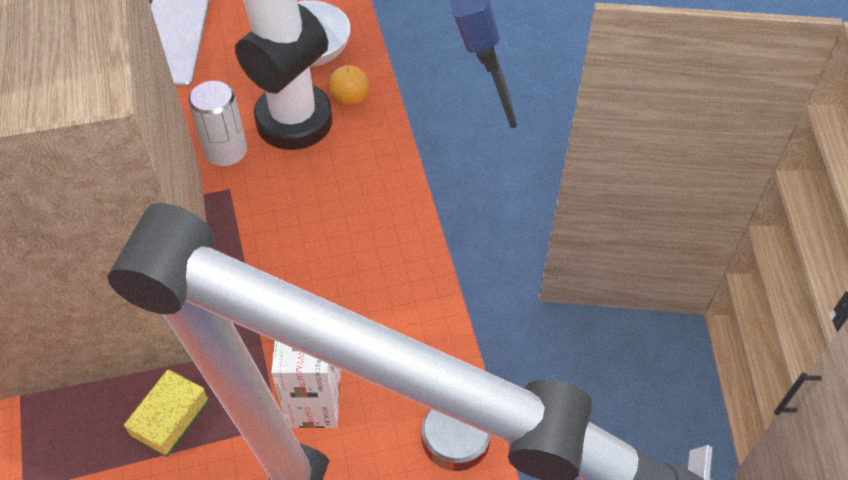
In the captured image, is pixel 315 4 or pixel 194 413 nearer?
pixel 194 413

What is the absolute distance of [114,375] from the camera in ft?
3.886

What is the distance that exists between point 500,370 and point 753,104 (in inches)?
31.12

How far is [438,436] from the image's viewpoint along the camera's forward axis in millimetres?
1103

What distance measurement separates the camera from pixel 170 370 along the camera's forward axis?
3.785ft

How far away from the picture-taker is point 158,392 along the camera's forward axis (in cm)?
113.4

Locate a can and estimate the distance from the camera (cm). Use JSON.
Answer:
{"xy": [453, 442], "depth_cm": 109.8}

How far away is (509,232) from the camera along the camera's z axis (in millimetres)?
2218

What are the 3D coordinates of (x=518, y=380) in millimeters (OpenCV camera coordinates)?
(205, 304, 1988)

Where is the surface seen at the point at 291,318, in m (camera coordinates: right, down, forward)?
(-0.093, 0.055, 0.644)

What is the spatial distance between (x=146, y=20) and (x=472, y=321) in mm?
1179

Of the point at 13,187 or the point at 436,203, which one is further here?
the point at 436,203

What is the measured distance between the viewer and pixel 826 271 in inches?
60.36

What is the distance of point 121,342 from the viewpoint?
1127 millimetres

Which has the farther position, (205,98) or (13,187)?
(205,98)

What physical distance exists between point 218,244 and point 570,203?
766 mm

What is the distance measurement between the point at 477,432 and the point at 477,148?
4.444ft

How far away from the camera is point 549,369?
6.574 ft
